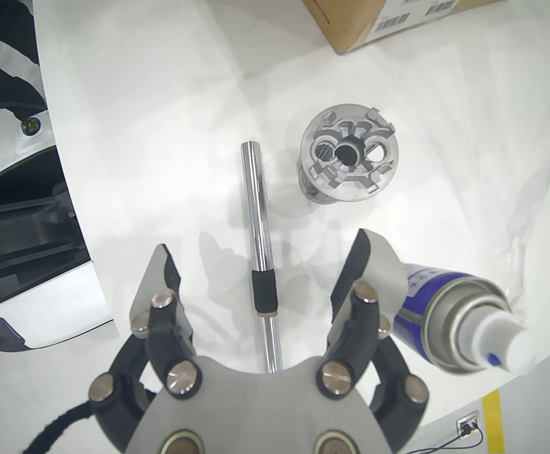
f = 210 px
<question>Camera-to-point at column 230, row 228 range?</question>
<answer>approx. 17.5 centimeters</answer>
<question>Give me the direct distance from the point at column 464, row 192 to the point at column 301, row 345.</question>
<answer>approx. 19.3 centimeters</answer>
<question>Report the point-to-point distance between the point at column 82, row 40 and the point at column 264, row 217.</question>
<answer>approx. 25.3 centimeters</answer>
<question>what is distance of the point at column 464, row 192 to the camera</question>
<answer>approx. 16.6 centimeters</answer>
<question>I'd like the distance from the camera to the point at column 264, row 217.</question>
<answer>approx. 16.9 centimeters</answer>
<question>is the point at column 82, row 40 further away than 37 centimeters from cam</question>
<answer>no</answer>
